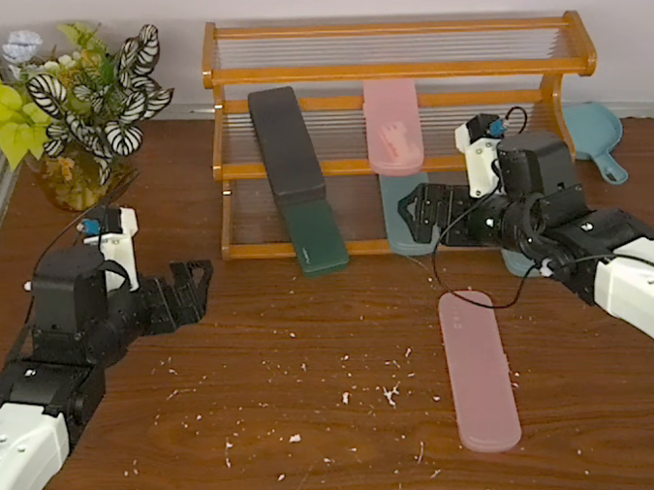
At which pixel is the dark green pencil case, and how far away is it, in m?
(319, 242), 1.030 m
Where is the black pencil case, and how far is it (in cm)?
(295, 171), 94.2 cm
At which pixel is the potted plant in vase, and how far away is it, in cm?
(68, 113), 88.0 cm
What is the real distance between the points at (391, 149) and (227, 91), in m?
0.258
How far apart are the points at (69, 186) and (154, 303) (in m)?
0.407
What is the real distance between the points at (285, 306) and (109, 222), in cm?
34.3
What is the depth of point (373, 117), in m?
0.989
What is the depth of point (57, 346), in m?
0.631
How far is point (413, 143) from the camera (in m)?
0.954
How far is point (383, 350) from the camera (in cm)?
95.5
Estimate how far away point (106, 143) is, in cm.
89.2
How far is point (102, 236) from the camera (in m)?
0.726
